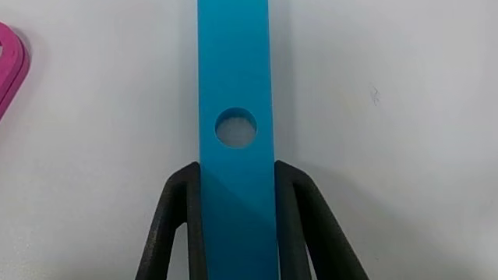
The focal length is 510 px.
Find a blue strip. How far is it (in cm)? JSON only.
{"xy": [234, 75], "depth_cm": 12.1}
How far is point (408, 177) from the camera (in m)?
0.123
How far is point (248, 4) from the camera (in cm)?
12.4
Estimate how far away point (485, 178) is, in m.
0.123
